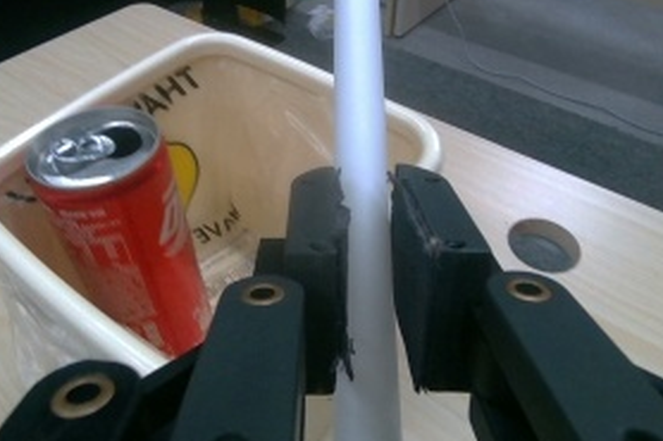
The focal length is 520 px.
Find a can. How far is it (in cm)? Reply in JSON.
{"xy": [96, 158], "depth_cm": 21.1}
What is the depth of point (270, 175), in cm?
32.2
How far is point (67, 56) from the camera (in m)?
0.554
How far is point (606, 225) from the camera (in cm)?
38.3
